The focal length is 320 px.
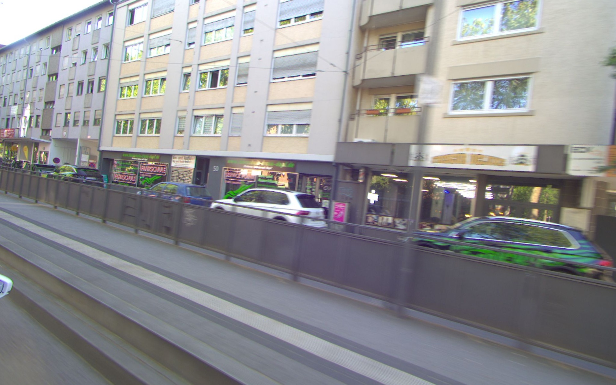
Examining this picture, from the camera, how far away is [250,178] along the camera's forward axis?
17.6 m

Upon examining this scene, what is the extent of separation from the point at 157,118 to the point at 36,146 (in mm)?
22675

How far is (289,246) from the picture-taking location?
477cm

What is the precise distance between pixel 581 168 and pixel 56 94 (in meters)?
41.5

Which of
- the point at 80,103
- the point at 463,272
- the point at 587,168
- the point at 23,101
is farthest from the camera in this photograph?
the point at 23,101

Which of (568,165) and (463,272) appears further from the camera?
(568,165)

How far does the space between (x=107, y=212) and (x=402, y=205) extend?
62.6 feet

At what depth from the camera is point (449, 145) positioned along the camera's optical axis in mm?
10308

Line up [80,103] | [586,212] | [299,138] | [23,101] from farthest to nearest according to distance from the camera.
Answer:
[23,101], [80,103], [299,138], [586,212]

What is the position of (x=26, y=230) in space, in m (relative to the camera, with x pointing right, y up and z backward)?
(-5.03, -0.50, -5.63)

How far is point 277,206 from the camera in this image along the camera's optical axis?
10174 mm

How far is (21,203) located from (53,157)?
2855cm

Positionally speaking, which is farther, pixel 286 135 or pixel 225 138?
pixel 225 138

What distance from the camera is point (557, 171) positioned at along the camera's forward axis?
882 cm

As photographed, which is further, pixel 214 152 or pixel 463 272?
pixel 214 152

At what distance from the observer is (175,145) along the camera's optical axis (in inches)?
826

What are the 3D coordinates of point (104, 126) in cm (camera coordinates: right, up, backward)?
(-1684, 592, -2596)

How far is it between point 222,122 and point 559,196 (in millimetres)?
16710

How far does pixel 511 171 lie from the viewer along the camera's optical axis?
9345 mm

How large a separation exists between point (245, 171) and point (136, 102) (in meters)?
12.1

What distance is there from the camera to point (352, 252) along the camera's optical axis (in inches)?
167

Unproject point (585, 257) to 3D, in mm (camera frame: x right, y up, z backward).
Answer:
(5561, -1096, -6381)

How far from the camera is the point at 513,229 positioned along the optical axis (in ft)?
23.1
